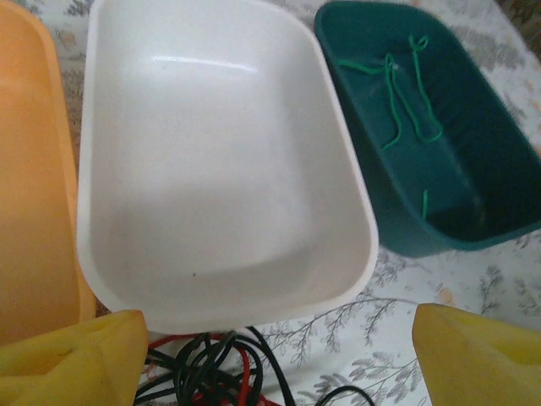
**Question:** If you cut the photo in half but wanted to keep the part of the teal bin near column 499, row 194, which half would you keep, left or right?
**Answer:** right

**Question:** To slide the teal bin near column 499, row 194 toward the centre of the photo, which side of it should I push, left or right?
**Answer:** right

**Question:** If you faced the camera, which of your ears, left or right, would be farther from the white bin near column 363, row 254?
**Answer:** right

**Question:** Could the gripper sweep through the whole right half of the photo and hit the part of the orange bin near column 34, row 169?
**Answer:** no

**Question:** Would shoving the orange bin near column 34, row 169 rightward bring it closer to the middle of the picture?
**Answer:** yes

